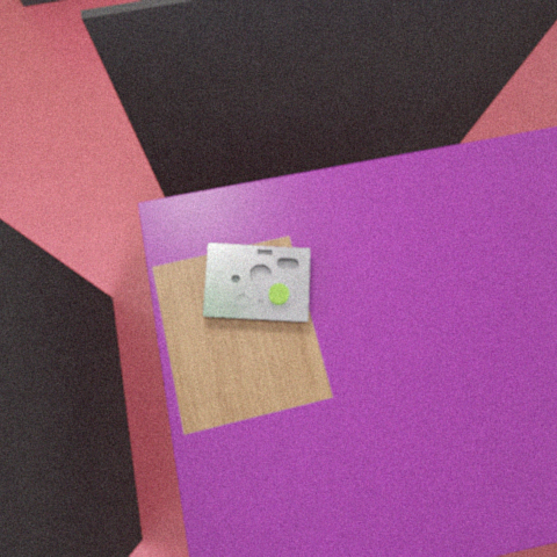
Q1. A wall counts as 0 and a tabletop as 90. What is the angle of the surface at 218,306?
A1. approximately 90°

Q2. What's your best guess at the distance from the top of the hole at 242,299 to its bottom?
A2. approximately 6 mm

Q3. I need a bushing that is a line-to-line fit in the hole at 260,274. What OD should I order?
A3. approximately 46 mm

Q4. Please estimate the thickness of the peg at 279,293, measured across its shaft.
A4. approximately 42 mm

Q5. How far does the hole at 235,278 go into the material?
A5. approximately 20 mm

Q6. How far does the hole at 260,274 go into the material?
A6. approximately 20 mm

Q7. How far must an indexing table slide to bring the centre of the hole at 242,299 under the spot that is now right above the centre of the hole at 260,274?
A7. approximately 64 mm

